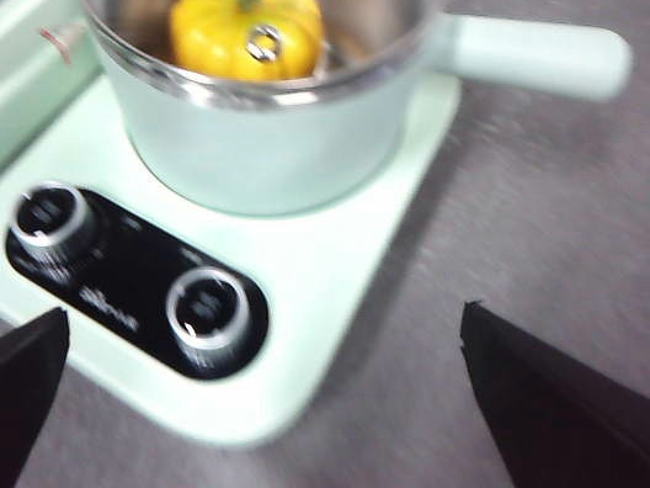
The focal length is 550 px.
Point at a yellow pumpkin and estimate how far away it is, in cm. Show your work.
Pixel: (244, 25)
Edge pixels: (170, 18), (323, 31)
Size in the image = √((323 − 170)² + (31 − 18)²) = 154 px
Physical size ≈ 7.8 cm
Distance from the camera = focal length × physical size ÷ size in the image = 550 × 7.8 ÷ 154 = 27.9 cm
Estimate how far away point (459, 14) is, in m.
0.435
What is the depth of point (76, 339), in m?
0.240
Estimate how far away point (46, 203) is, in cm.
25.1
